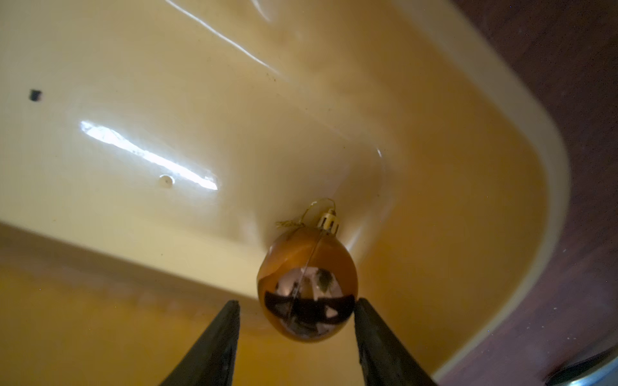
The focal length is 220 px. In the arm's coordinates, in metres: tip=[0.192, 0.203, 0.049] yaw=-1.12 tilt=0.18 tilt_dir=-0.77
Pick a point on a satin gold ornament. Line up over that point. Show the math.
Satin gold ornament: pixel (307, 280)
Spot straight below the gripper: (299, 313)
Gap right in the image: about 0.003 m
Gap up in the image: about 0.018 m
Image right, in the arm's axes = (cos(yaw), sin(yaw)) = (cos(-1.12), sin(-1.12)) = (0.436, -0.900)
Image up, in the arm's axes = (-sin(yaw), cos(yaw)) = (0.900, 0.436)
Move = gap right * image right + gap up * image up = 0.003 * (0.436, -0.900) + 0.018 * (0.900, 0.436) = (0.018, 0.005) m
New position = tip + move = (0.192, 0.203) + (0.018, 0.005) = (0.210, 0.208) m
Distance to move = sqrt(0.018^2 + 0.005^2) = 0.019 m
Lined up before moving (within 0.02 m)? 0.019 < 0.02, so yes
